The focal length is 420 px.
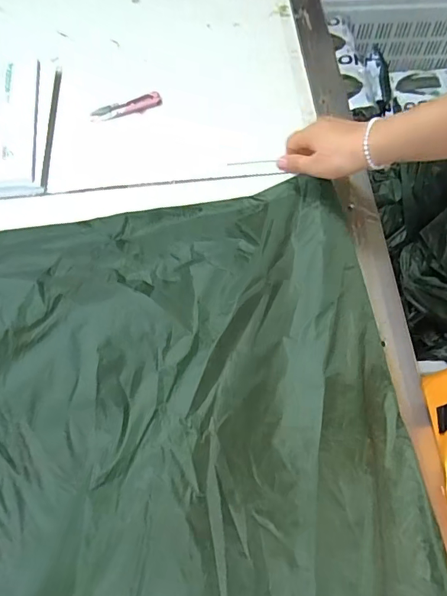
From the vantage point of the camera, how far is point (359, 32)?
1.504 meters

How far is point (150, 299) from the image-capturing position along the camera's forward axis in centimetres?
47.0

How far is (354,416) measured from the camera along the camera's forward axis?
1.409ft

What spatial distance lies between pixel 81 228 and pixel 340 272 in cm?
32.5

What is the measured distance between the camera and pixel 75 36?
0.708m

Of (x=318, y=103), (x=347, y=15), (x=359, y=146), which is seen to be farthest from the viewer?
(x=347, y=15)

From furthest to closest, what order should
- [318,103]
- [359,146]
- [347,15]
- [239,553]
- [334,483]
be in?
[347,15]
[318,103]
[359,146]
[334,483]
[239,553]

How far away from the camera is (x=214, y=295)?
18.66 inches

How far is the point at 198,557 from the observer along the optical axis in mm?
350

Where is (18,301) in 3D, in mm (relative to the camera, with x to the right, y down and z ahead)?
(-229, 7, 480)

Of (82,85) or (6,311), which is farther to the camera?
(82,85)

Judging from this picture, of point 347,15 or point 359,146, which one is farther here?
point 347,15

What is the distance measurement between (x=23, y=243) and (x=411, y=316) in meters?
0.923

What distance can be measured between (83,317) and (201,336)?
0.130 m

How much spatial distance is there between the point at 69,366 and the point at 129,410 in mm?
78

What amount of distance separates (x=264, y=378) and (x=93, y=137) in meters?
0.528

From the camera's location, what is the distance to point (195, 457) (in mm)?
384

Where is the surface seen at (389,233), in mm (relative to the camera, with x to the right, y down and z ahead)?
(451, -167, 1156)

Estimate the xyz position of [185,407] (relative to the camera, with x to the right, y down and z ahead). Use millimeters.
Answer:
(-38, 110, 405)

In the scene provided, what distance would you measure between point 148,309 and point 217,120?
0.390m

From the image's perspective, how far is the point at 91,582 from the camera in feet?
1.120

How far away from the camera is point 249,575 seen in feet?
1.147
